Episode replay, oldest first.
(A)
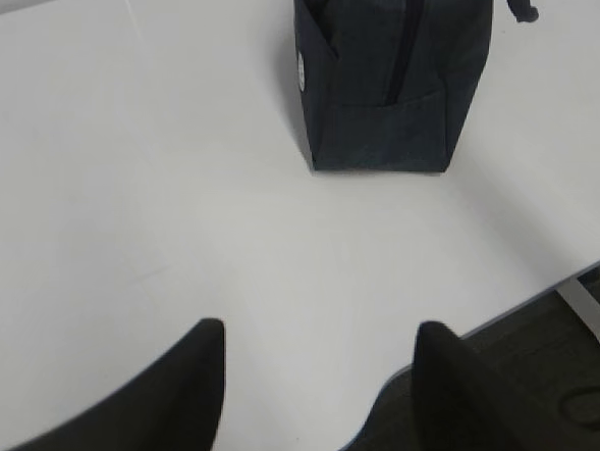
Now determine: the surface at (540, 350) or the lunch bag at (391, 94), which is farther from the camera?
surface at (540, 350)
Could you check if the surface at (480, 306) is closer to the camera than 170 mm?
no
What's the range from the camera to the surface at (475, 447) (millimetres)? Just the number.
83
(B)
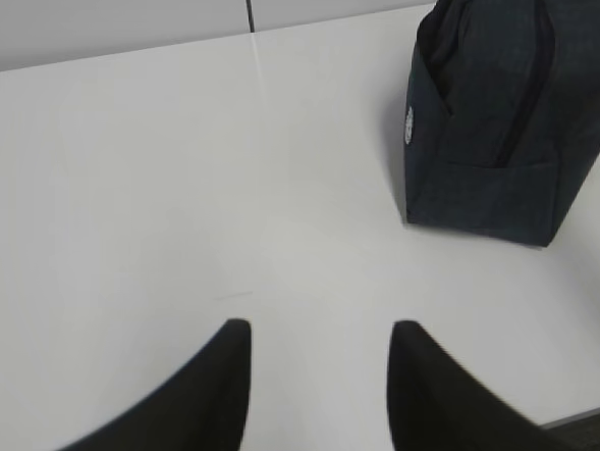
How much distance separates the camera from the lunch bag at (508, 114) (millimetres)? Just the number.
358
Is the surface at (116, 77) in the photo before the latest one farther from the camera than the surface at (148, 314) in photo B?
yes
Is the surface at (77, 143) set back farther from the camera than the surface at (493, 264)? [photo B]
yes
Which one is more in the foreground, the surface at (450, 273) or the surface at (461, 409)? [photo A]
surface at (461, 409)
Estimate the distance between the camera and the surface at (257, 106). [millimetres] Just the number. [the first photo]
524
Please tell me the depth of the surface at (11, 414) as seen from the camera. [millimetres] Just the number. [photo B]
383
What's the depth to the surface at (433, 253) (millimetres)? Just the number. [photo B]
454
